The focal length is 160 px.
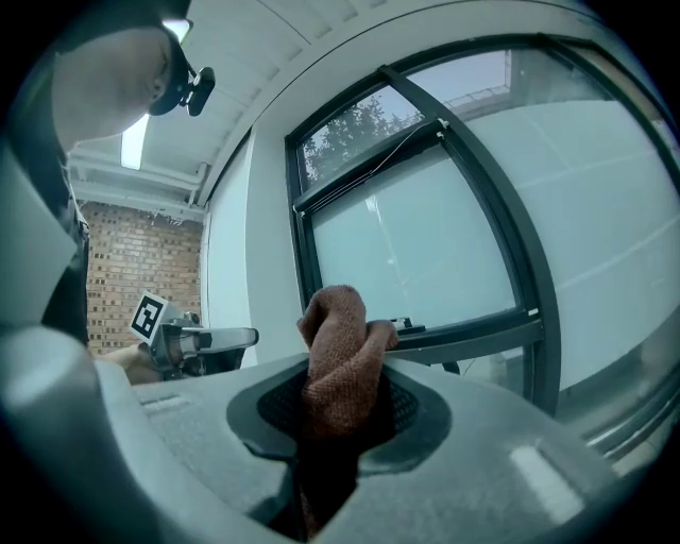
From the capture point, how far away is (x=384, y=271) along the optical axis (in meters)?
0.683

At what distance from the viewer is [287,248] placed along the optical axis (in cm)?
86.9

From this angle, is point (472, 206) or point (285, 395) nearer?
point (285, 395)

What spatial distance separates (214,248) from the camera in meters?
1.108

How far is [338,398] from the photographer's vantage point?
0.063 metres

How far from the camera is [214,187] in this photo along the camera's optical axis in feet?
4.892

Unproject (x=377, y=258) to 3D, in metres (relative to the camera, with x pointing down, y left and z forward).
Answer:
(-0.054, -0.165, 0.707)

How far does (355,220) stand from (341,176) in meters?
0.231

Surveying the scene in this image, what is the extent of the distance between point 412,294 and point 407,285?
0.144ft

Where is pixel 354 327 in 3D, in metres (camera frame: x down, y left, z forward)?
(0.031, -0.007, 0.083)

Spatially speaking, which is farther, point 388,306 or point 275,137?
point 275,137

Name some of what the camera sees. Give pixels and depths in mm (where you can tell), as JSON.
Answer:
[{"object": "brick wall", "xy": [139, 261]}, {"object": "window glass", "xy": [409, 250]}, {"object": "cloth", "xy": [341, 357], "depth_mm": 74}, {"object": "window handle", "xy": [404, 320]}]

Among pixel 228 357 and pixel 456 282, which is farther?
pixel 456 282

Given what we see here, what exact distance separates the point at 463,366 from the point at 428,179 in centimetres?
75.8

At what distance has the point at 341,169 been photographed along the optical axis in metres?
0.742

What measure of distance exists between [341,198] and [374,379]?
3.013 ft

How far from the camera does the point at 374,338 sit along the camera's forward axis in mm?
84

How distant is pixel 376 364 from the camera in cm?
7.2
